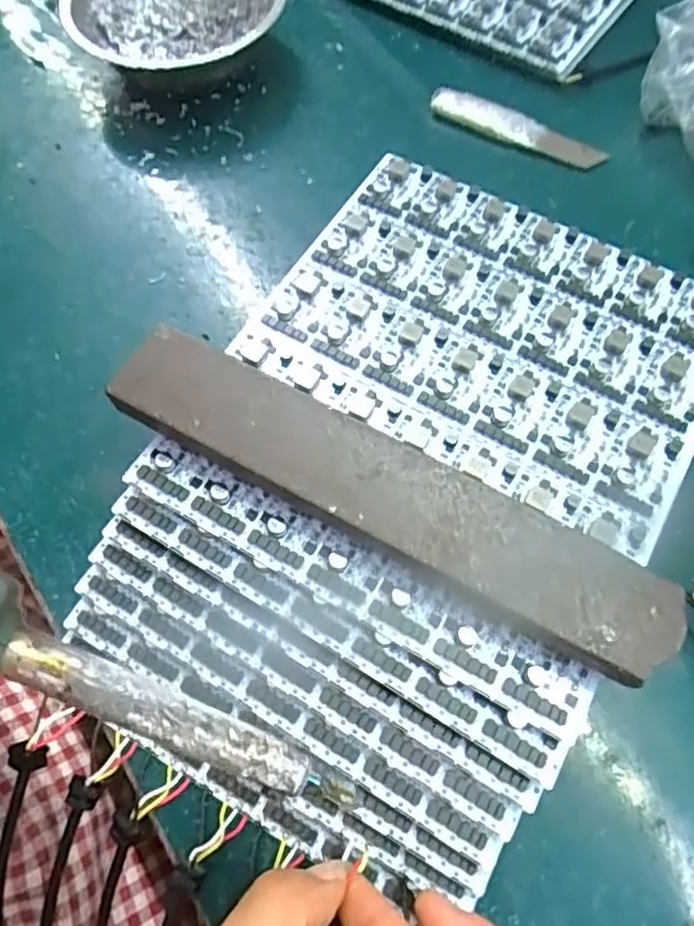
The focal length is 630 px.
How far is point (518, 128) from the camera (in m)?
0.35
